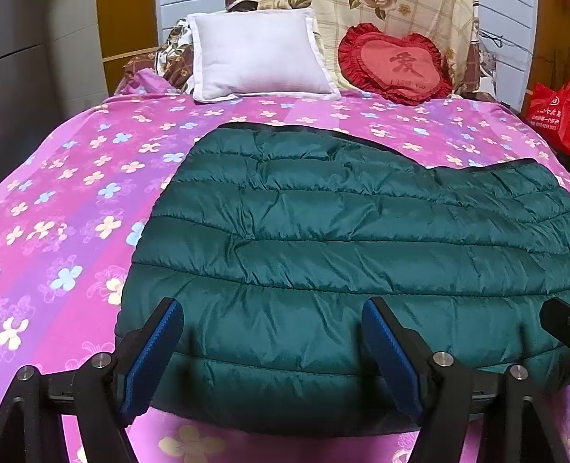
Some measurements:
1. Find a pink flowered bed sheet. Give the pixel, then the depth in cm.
<53, 210>, 33.1 centimeters
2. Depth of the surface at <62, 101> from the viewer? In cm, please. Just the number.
116.2
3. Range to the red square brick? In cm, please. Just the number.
Can't see any red square brick
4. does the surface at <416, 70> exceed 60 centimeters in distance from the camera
Yes
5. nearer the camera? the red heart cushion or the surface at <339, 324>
surface at <339, 324>
